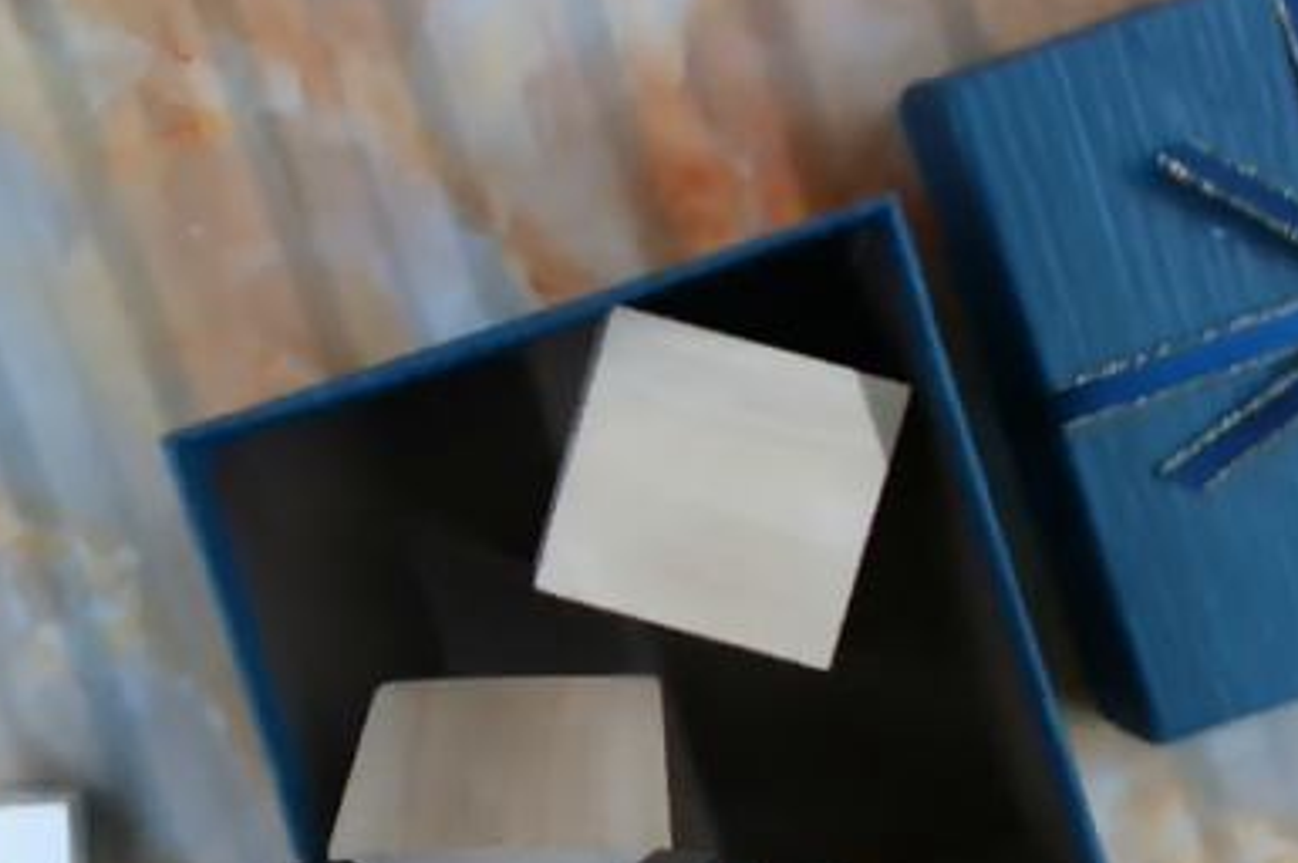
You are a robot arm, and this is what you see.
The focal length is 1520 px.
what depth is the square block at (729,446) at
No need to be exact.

It's about 286 millimetres away.

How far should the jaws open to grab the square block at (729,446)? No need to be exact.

About 58 millimetres across.

